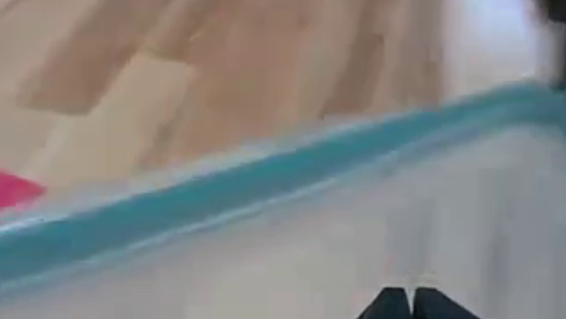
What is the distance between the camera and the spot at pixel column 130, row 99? approximately 0.310 m
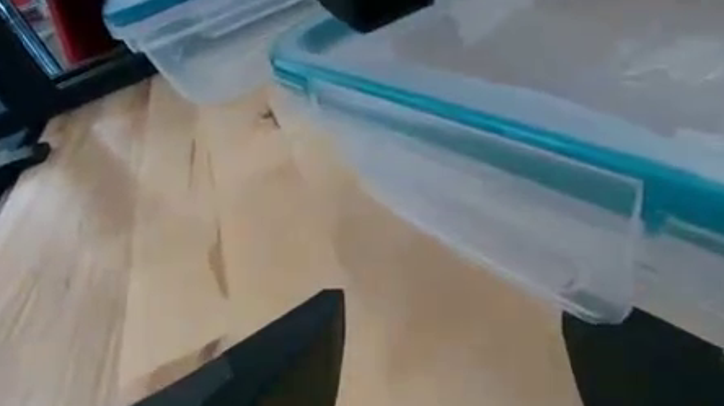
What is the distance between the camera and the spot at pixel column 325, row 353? approximately 0.083 m
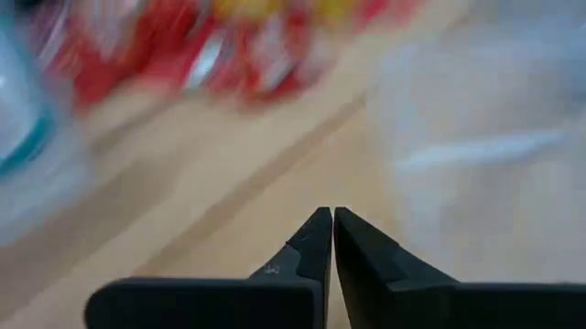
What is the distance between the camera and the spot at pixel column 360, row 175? approximately 0.215 m
